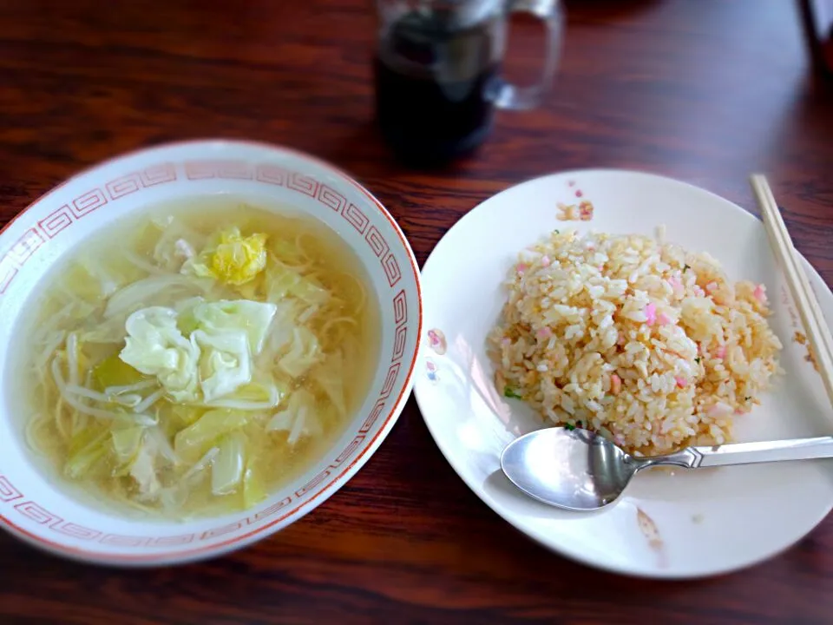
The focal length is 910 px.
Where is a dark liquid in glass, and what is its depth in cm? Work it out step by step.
Pixel: (435, 86)
Endpoints: (426, 164), (443, 16)
Span in the image = sqrt((443 - 426)**2 + (164 - 16)**2) = 149 px
Physical span ~ 9.0 cm
Depth = focal length * physical span / span in the image = 910 * 9.0 / 149 = 55.0 cm
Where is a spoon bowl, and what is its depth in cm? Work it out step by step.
Pixel: (568, 468)
Endpoints: (501, 457), (631, 476)
Span in the image = sqrt((631 - 501)**2 + (476 - 457)**2) = 131 px
Physical span ~ 6.5 cm
Depth = focal length * physical span / span in the image = 910 * 6.5 / 131 = 45.2 cm
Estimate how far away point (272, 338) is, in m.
0.492
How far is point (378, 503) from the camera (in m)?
0.453
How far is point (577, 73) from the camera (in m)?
0.666
